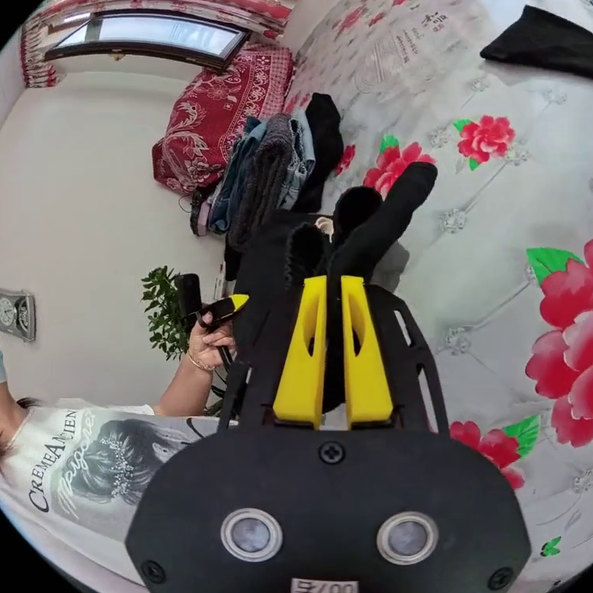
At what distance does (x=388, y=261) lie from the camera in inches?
17.94

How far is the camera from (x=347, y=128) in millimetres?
652

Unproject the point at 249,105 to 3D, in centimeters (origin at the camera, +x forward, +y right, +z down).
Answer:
(137.1, -43.2, -154.6)

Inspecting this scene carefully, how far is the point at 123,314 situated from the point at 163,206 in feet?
3.506

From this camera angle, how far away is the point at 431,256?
368 mm

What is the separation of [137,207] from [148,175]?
342mm

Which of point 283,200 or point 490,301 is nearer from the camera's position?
point 490,301

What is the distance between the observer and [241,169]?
0.734 m

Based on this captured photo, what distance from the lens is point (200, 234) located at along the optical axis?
6.220 ft

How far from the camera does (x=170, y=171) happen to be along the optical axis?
1639 mm

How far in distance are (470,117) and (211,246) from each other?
2.129 metres

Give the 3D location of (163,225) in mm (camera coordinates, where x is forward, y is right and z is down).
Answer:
(1818, -1276, -646)

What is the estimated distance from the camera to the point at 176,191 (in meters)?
1.833

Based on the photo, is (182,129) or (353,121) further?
(182,129)

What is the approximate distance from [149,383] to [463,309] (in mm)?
2407

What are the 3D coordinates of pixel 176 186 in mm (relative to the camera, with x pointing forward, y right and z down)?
(1722, -1132, -981)

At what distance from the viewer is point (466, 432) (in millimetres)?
257

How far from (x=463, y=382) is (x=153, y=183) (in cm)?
253.9

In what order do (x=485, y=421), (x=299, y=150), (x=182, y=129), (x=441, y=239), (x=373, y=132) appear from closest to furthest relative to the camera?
(x=485, y=421) < (x=441, y=239) < (x=373, y=132) < (x=299, y=150) < (x=182, y=129)

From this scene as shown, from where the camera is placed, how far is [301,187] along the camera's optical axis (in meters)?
0.731

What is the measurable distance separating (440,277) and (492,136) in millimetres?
305

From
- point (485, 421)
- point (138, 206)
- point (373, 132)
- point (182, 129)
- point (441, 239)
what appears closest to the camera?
point (485, 421)
